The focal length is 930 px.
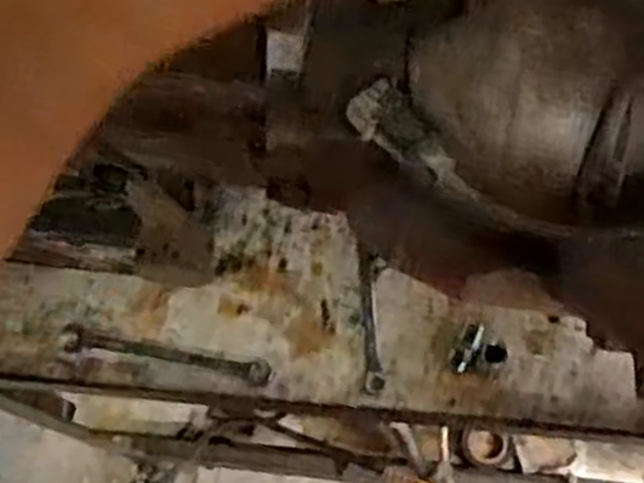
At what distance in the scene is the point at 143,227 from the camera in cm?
50.2

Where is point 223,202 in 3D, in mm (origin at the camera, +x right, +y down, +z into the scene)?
(-82, -33, 767)

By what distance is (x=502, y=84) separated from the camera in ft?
1.245

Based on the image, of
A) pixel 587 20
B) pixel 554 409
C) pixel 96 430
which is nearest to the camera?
pixel 587 20

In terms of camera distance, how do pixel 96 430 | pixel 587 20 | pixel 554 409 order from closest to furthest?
pixel 587 20 < pixel 554 409 < pixel 96 430

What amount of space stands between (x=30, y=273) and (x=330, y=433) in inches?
21.26

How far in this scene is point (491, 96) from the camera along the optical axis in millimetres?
382

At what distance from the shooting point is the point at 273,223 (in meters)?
0.762

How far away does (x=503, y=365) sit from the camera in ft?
2.367

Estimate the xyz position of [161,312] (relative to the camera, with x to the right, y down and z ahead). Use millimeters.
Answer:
(-127, 56, 736)

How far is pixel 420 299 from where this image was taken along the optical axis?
735 mm

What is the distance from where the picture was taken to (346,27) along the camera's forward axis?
40.0 centimetres

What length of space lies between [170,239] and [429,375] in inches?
11.50

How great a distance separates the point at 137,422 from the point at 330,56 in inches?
33.56

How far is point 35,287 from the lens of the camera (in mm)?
732

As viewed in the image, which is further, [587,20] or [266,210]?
[266,210]

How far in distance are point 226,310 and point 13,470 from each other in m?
1.032

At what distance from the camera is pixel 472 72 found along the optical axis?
38.4 cm

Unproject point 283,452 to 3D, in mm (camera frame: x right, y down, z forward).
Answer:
(-50, 270, 1197)

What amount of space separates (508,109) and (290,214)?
0.397 metres

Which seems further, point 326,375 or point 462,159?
point 326,375

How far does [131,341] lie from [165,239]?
0.815ft

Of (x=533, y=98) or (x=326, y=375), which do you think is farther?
(x=326, y=375)
